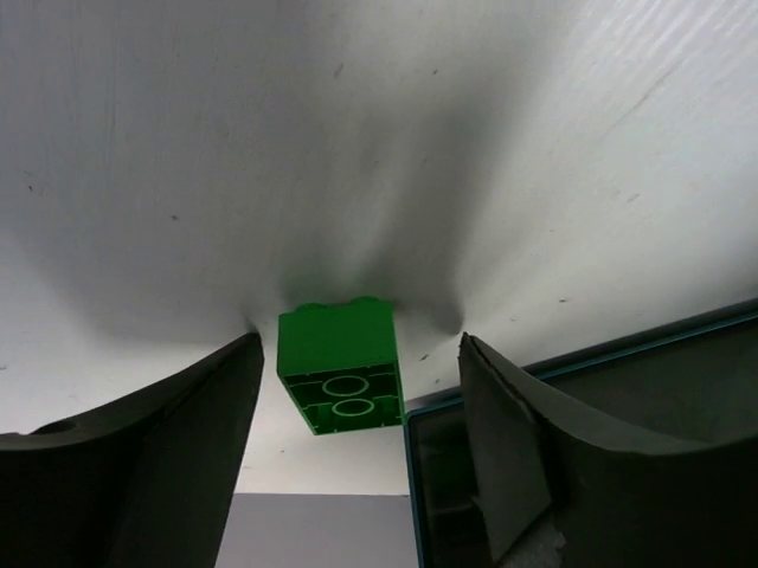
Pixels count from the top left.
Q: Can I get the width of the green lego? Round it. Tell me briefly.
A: Approximately 3 cm.
